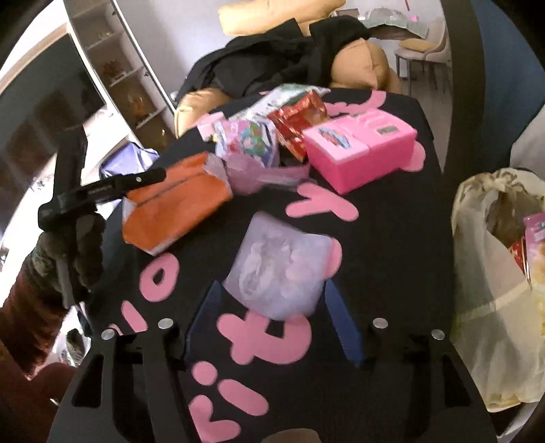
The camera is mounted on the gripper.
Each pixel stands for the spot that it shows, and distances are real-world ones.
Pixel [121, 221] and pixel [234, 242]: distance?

Roughly 25.4 centimetres.

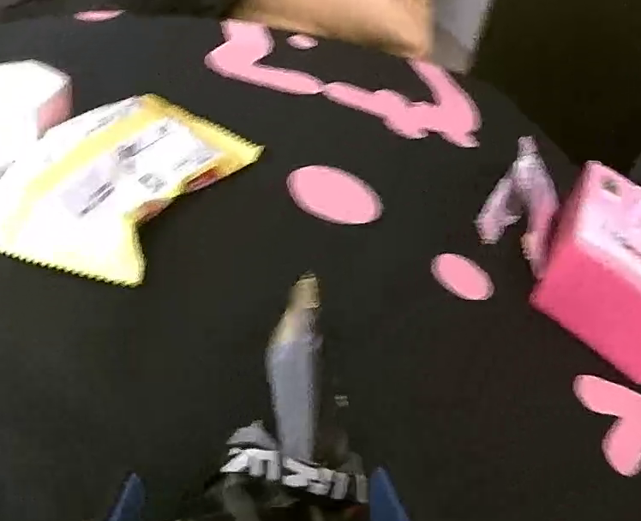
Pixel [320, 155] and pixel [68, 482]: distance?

Roughly 20.1 centimetres.

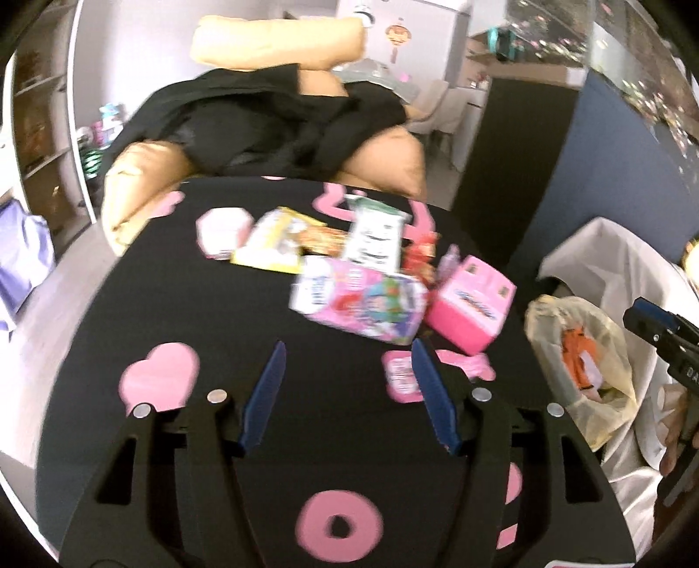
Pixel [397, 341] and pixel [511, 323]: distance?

Roughly 18.4 centimetres.

